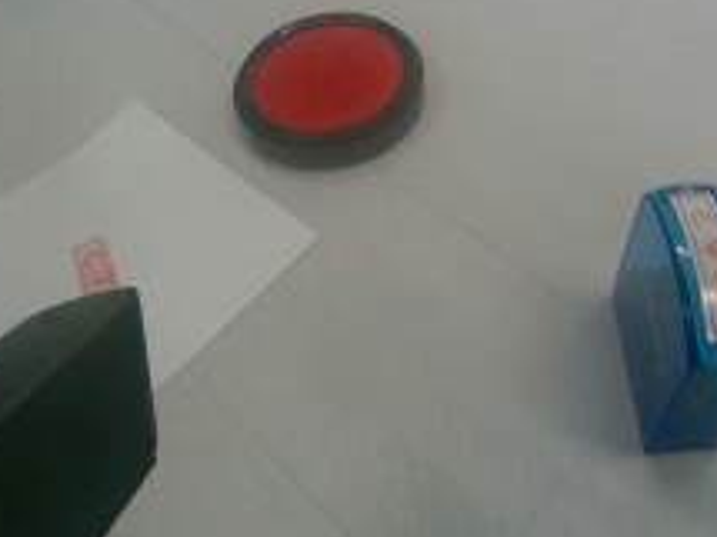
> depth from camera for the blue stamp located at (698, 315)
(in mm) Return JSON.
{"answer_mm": 144}
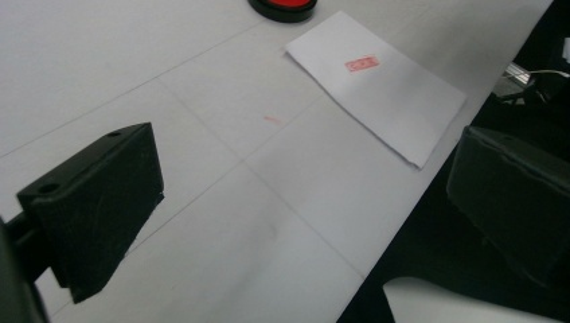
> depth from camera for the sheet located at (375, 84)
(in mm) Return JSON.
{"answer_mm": 259}
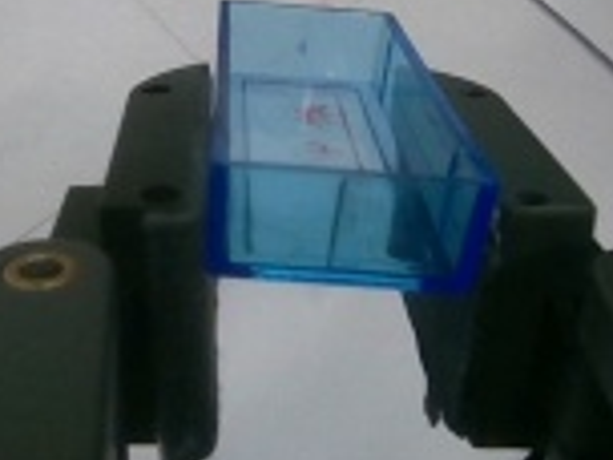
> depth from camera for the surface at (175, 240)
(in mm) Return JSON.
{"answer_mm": 84}
